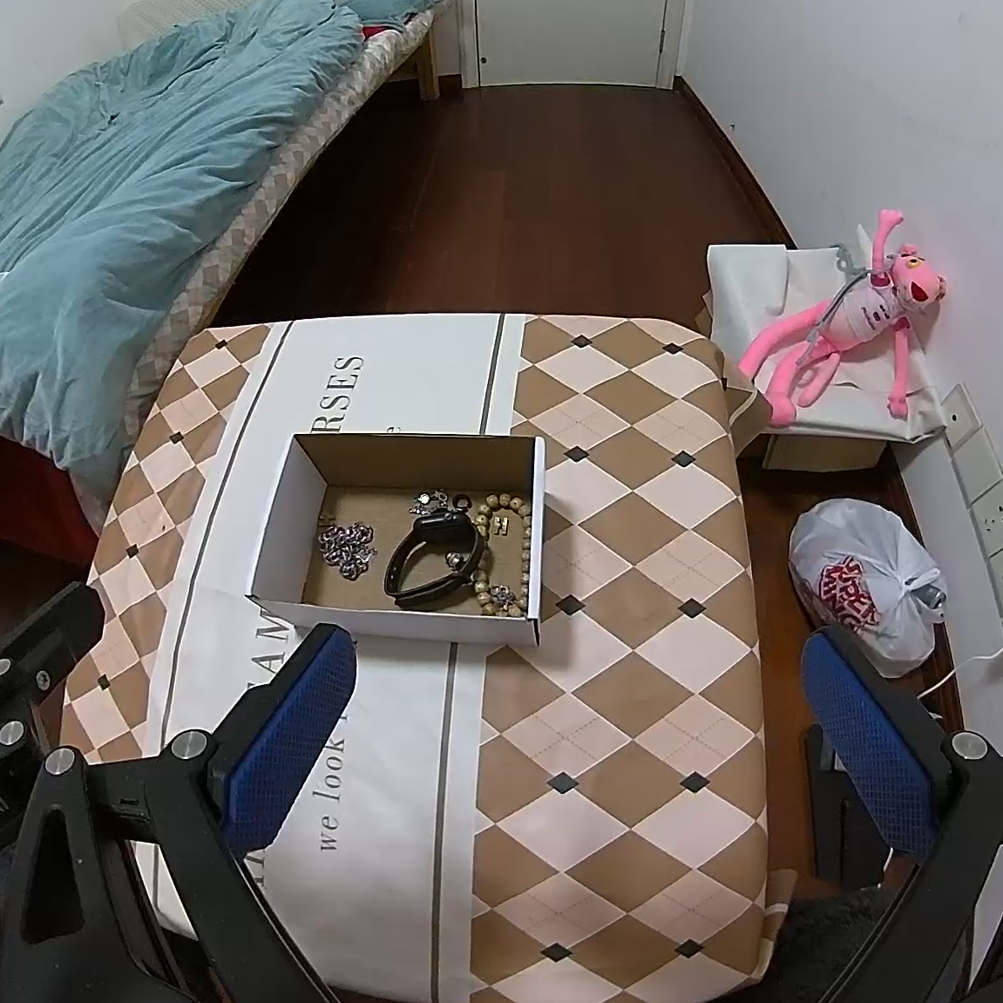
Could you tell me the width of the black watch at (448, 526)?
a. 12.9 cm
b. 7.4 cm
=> b
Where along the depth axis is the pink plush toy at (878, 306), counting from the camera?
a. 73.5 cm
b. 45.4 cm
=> a
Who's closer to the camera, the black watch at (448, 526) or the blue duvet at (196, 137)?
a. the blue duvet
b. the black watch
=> b
